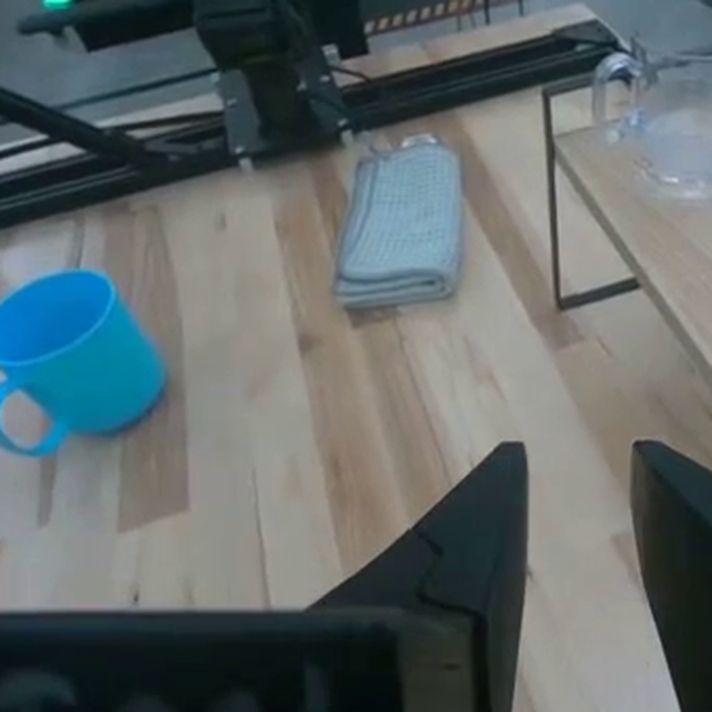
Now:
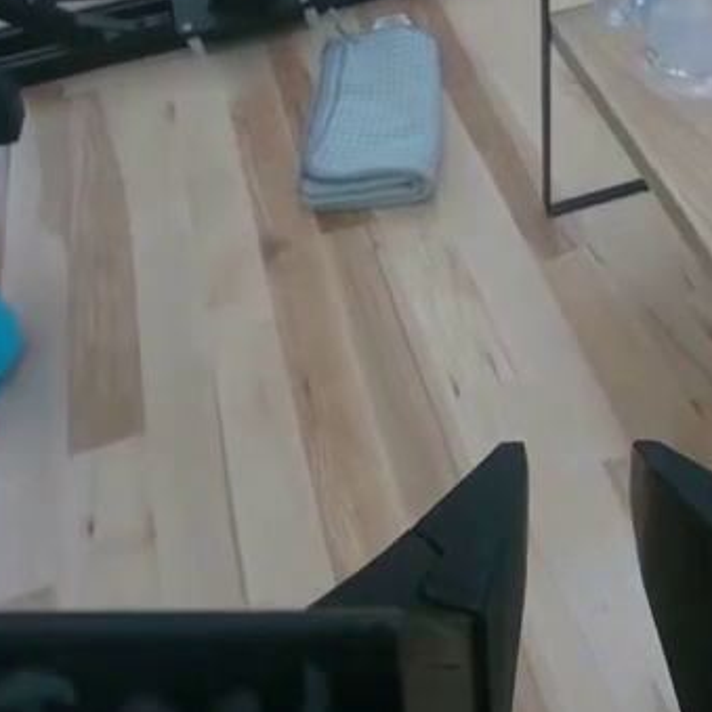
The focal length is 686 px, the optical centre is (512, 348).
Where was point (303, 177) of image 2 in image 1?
[337, 278]
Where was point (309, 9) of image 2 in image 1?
[346, 131]
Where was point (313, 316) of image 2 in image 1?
[344, 402]
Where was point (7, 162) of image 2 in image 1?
[77, 269]
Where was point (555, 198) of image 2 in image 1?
[565, 293]
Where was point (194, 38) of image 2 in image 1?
[244, 158]
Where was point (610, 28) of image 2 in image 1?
[607, 145]
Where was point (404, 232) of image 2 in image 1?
[427, 326]
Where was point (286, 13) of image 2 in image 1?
[326, 135]
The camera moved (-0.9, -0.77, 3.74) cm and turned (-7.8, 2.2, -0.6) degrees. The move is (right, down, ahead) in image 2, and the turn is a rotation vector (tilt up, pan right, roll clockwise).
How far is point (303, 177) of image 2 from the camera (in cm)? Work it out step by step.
Same point in image 1: (337, 278)
Lens distortion: small
Without the rotation = (337, 278) rotated by (7.8, -2.2, 0.6) degrees = (305, 178)
Shift in x = 305 − 303 = 2 px, too small to triangulate
Depth by eye ≈ 49.2 cm
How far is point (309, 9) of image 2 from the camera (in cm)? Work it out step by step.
Same point in image 1: (346, 131)
Lens distortion: small
Without the rotation = (346, 131) rotated by (7.8, -2.2, 0.6) degrees = (311, 18)
Shift in y = 18 − 9 = 9 px, too small to triangulate
Depth by eye ≈ 63.2 cm
